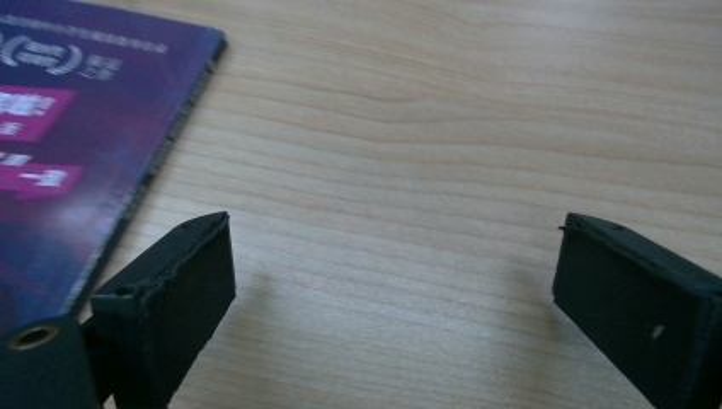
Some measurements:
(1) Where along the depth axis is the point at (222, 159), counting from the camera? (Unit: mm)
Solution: 127 millimeters.
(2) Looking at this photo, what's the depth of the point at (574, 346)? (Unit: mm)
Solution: 101 millimeters.
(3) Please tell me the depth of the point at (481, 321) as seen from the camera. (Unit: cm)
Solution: 10.4 centimeters.
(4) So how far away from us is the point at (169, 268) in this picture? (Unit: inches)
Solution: 2.5 inches.
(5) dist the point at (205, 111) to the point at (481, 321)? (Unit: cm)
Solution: 11.8 centimeters.
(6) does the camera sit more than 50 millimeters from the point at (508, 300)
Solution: Yes.
